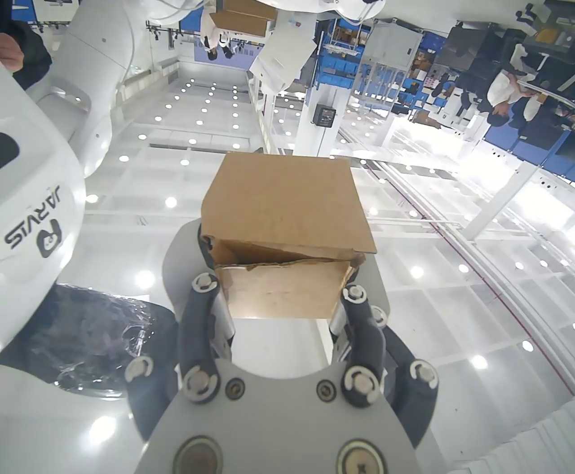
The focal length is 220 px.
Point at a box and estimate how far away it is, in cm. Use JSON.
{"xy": [286, 227], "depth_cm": 10.0}
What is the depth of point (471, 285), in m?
6.93
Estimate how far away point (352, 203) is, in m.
0.11
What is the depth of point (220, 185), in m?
0.12
